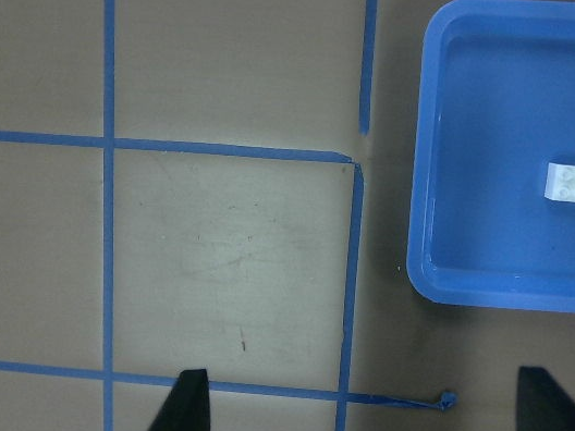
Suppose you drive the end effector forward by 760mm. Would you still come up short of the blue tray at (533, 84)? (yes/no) No
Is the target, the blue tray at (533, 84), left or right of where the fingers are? right
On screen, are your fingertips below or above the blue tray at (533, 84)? Below
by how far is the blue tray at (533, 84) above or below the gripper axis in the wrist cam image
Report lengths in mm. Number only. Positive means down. -121
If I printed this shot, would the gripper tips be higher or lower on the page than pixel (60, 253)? Lower
